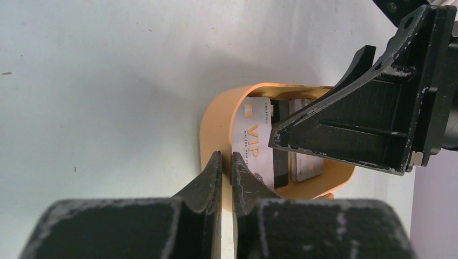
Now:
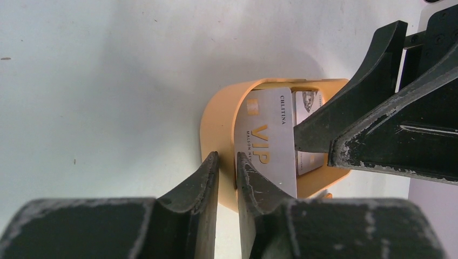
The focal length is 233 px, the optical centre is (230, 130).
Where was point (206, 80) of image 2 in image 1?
[202, 85]
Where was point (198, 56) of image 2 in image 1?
[193, 63]
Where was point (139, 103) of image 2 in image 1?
[136, 111]
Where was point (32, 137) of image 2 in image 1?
[33, 148]
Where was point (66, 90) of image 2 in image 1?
[65, 101]
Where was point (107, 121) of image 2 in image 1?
[105, 129]
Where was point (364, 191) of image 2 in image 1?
[368, 190]
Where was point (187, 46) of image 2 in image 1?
[182, 53]
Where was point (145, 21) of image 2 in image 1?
[139, 31]
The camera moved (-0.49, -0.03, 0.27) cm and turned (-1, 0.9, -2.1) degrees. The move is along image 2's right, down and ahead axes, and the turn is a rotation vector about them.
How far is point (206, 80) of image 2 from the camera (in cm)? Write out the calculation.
Same point in image 1: (202, 85)
Lens distortion: small
Corrected for the turn = (202, 85) rotated by (1, -0.9, 2.1) degrees = (200, 80)
Parallax in x = 200 - 206 = -6 px, too small to triangulate
Estimated depth ≈ 17.7 cm
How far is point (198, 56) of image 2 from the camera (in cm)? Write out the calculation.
Same point in image 1: (193, 63)
Lens distortion: small
Corrected for the turn = (193, 63) rotated by (1, -0.9, 2.1) degrees = (192, 57)
Parallax in x = 192 - 198 = -6 px, too small to triangulate
Estimated depth ≈ 17.1 cm
